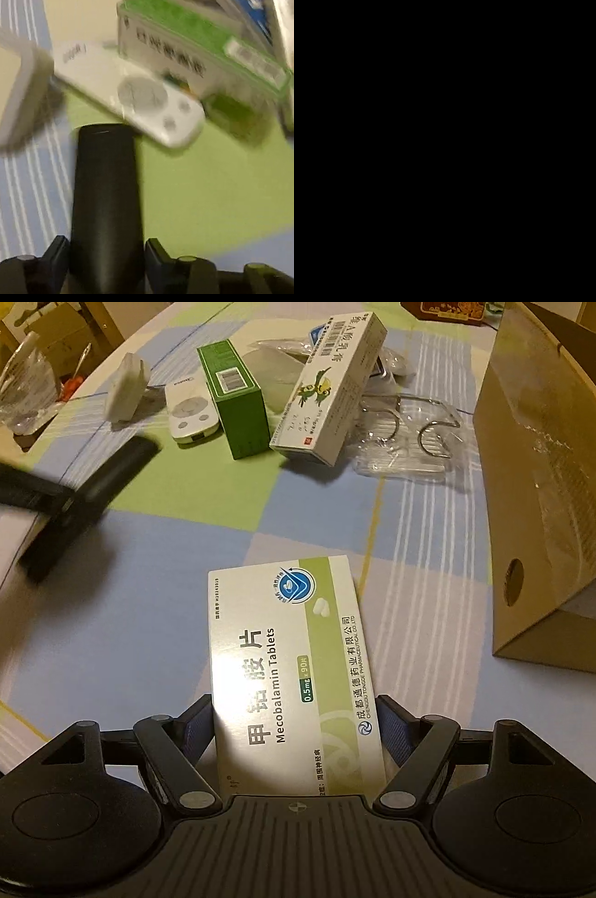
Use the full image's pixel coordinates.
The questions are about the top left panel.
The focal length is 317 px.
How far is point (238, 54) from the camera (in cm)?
15.9
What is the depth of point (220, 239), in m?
0.171
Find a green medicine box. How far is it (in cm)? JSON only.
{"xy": [201, 63], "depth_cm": 16.9}
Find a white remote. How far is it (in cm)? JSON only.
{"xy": [137, 95], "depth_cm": 19.4}
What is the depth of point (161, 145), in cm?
19.4
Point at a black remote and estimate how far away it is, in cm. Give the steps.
Position in the image: (106, 195)
Edge pixels: (72, 227), (141, 227)
Span in the image = 141 - 72 = 69 px
Actual span ≈ 3.4 cm
Depth = focal length × actual span / span in the image = 317 × 3.4 / 69 = 15.6 cm
